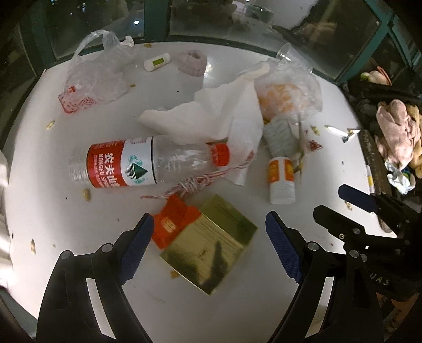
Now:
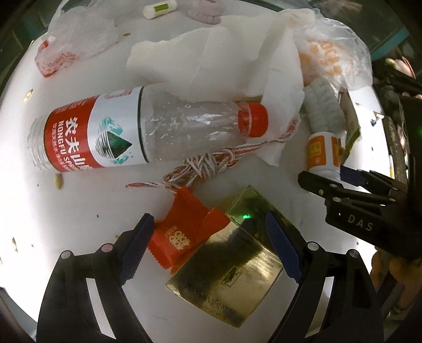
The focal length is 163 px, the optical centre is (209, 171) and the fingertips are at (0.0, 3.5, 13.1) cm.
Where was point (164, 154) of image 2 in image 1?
[165, 177]
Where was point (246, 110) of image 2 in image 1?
[215, 150]
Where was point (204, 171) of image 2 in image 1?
[190, 189]
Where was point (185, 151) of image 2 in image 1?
[178, 176]
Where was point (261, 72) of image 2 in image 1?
[226, 123]
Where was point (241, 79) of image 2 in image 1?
[213, 129]
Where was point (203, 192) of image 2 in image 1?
[189, 201]
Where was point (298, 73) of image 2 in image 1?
[258, 115]
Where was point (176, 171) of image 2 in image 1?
[172, 189]
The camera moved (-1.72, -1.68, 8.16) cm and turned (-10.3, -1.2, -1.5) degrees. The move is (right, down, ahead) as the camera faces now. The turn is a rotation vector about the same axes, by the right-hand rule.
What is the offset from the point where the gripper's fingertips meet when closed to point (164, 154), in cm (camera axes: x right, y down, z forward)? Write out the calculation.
Same point in image 1: (165, 177)
Lens distortion: small
Without the rotation = (165, 177) rotated by (10.3, 1.2, 1.5) degrees = (168, 146)
Disparity in y = 146 − 154 = -8 px, too small to triangulate
Depth ≈ 11.1 cm
Right of the camera = (x − centre x) × depth / focal length = (164 − 209) × 11.1 / 163 = -3.1 cm
Down from the camera = (y − centre y) × depth / focal length = (154 − 171) × 11.1 / 163 = -1.2 cm
From the fingertips = (right, down, depth) − fingertips = (-3.1, -1.2, 11.1) − (0.0, 3.5, 13.1) = (-3.1, -4.7, -2.0) cm
Between the fingers? no
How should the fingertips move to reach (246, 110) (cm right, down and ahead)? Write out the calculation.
Same point in image 1: (215, 150)
Lens distortion: too large to triangulate
Depth ≈ 12.3 cm
Right of the camera ≈ 3.0 cm
Down from the camera ≈ -4.9 cm
From the fingertips = (right, down, depth) − fingertips = (3.0, -4.9, 12.3) − (0.0, 3.5, 13.1) = (3.0, -8.4, -0.8) cm
Between the fingers? no
